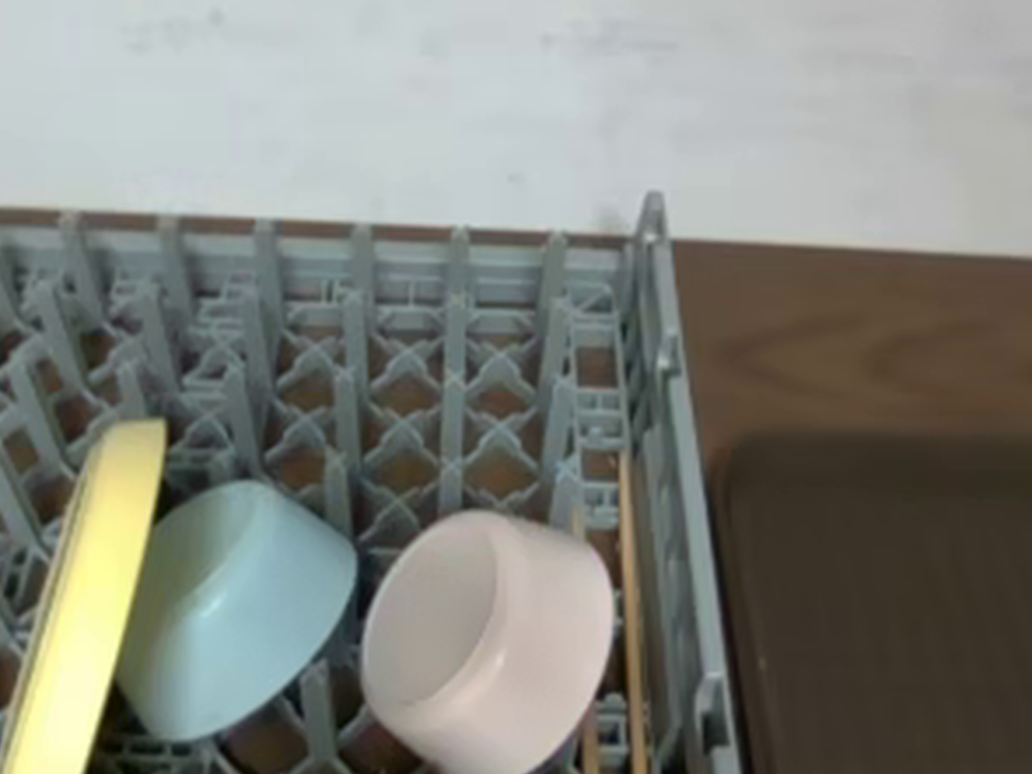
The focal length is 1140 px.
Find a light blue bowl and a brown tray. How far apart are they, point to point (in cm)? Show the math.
Light blue bowl: at (253, 569), depth ≈ 45.2 cm
Brown tray: at (1023, 635), depth ≈ 57.7 cm
Gap in the image plane ≈ 37.2 cm
Depth gap = 57.7 − 45.2 = 12.5 cm
Distance = √(gap in the image plane² + depth gap²) = √(37.2² + 12.5²) = 39.2 cm
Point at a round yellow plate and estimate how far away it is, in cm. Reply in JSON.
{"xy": [68, 677], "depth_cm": 35.9}
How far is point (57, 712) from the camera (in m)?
0.358
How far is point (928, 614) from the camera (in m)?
0.583
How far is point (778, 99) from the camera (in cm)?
67.4
